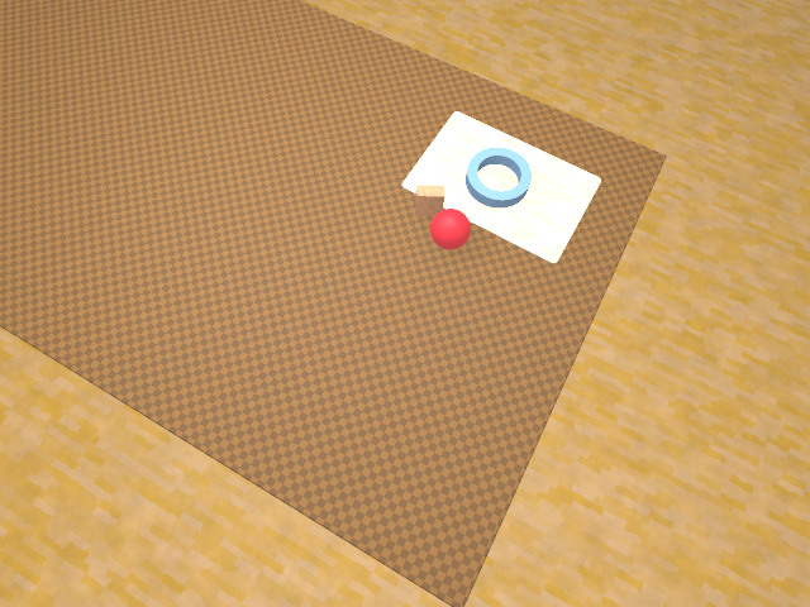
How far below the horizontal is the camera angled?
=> 66°
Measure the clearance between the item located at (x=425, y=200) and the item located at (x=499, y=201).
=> 0.06 metres
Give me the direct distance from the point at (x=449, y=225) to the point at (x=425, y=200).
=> 0.07 metres
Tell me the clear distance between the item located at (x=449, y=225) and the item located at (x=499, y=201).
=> 0.06 metres
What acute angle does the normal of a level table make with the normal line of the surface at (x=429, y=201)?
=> 88°
